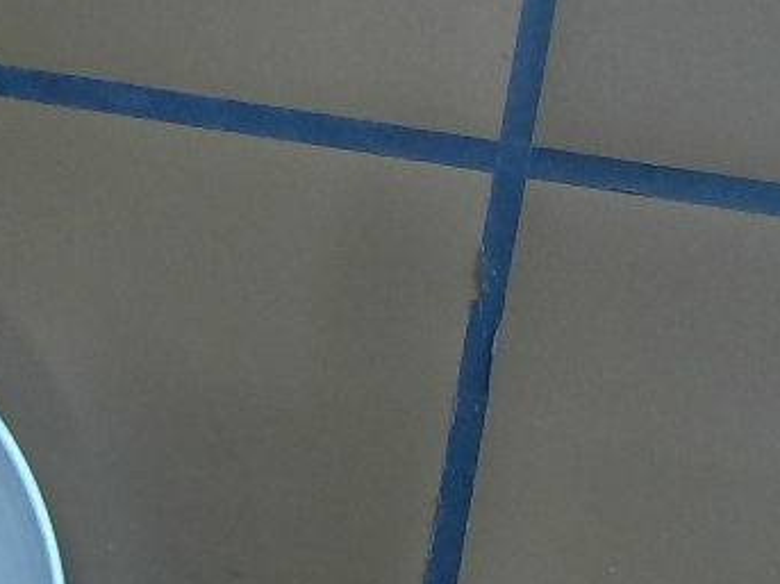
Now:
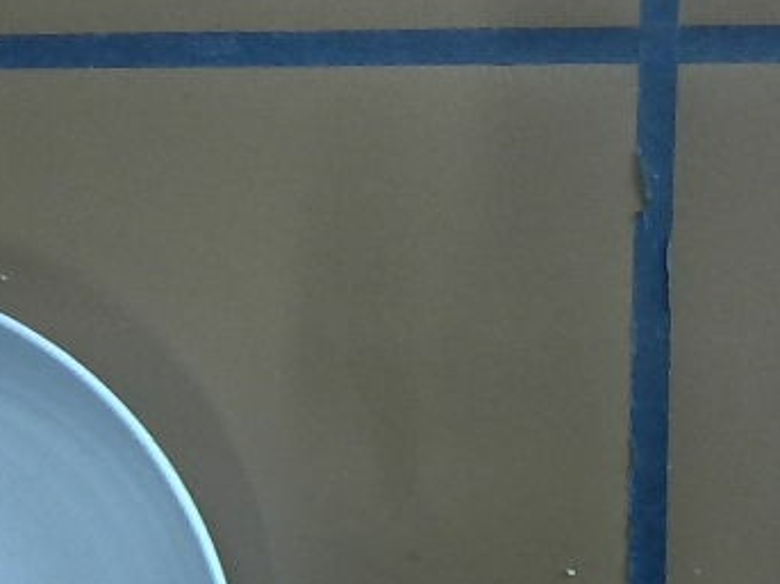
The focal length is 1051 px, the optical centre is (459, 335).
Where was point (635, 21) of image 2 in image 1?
[495, 135]
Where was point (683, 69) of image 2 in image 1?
[530, 183]
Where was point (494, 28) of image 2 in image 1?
[374, 122]
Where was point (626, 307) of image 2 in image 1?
[452, 382]
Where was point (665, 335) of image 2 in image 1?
[481, 410]
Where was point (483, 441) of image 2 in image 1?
[312, 481]
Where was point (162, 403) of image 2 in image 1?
[32, 407]
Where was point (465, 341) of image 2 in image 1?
[309, 391]
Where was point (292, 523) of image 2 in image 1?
[133, 530]
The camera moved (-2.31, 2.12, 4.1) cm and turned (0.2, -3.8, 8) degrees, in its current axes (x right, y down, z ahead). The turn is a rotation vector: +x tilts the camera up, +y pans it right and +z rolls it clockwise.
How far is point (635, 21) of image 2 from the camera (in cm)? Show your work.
In image 1: (495, 135)
Lens distortion: small
Without the rotation = (495, 135) rotated by (-0.2, 3.8, -8) degrees = (537, 130)
Parallax in y = 130 - 21 = 109 px
Pixels from centre = 130 - 335 = -205 px
Depth = (focal length * move down - pixels from centre * move ahead) / parallax = (1051 * 2.12 - (-205) * 4.1) / 109 = (2228.12 - (-840.5)) / 109 = 3068.62 / 109 = 28.2 cm
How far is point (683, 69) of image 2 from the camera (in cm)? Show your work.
In image 1: (530, 183)
Lens distortion: small
Without the rotation = (530, 183) rotated by (-0.2, 3.8, -8) degrees = (578, 173)
Parallax in x = 578 - 683 = -105 px
Pixels from centre = 578 - 459 = 119 px
Depth = (focal length * move right - pixels from centre * move ahead) / parallax = (1051 * (-2.31) - 119 * 4.1) / (-105) = (-2427.81 - 487.9) / (-105) = -2915.71 / (-105) = 27.8 cm
